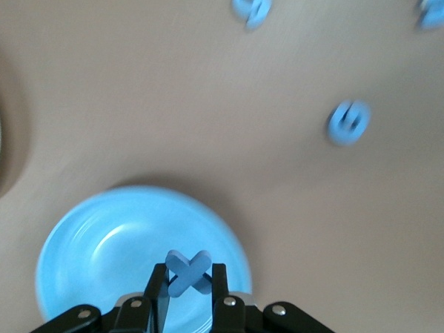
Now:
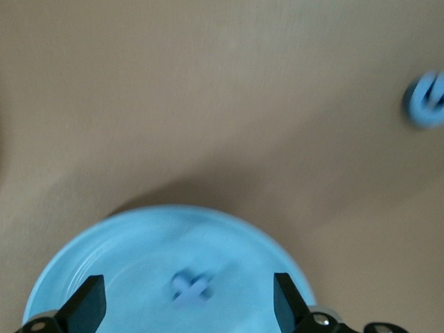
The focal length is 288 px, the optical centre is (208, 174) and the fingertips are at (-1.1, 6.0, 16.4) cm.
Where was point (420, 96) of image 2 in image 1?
[337, 119]
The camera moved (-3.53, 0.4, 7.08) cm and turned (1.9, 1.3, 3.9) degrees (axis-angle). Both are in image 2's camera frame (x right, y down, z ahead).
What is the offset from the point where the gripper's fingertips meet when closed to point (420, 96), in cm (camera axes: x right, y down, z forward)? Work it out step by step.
Match in image 1: (337, 119)
Lens distortion: small
Without the rotation = (337, 119) rotated by (-1.9, -1.3, -3.9) degrees = (325, 121)
Shift in x = 325 - 420 = -95 px
Pixels from centre = 325 - 208 = 117 px
Depth = (focal length * move right - pixels from centre * move ahead) / shift = (288 * (-3.53) - 117 * 7.08) / (-95) = (-1016.64 - 828.36) / (-95) = -1845 / (-95) = 19.4 cm
Right of the camera: about 14.4 cm
Down from the camera: about -5.4 cm
Offset = (right, down, depth) - fingertips = (14.4, -5.4, 19.4) - (-1.1, 6.0, 16.4) = (15.5, -11.4, 3.0) cm
Is that point where the fingertips would close? no
